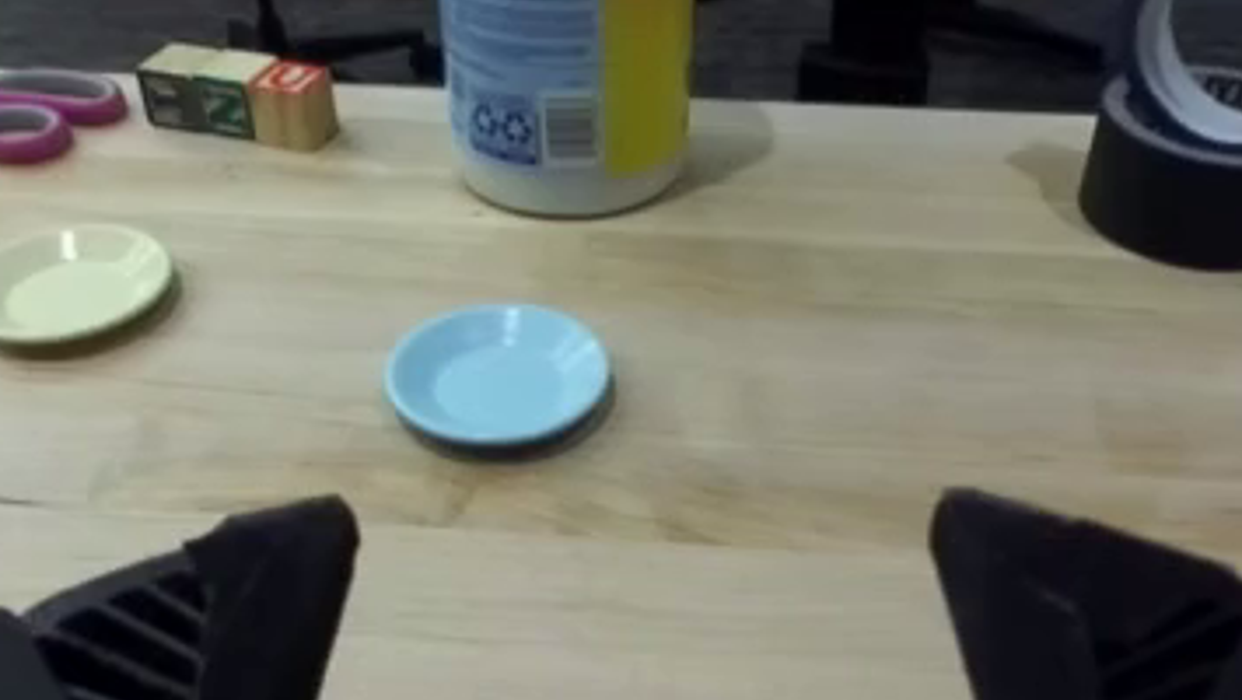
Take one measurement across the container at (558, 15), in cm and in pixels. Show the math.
Actual size ≈ 10.0 cm
Opposite edges: (442, 15), (690, 15)
Size in the image = 690 − 442 = 248 px
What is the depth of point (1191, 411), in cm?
45.4
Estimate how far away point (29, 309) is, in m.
0.49
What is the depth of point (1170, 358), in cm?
47.8
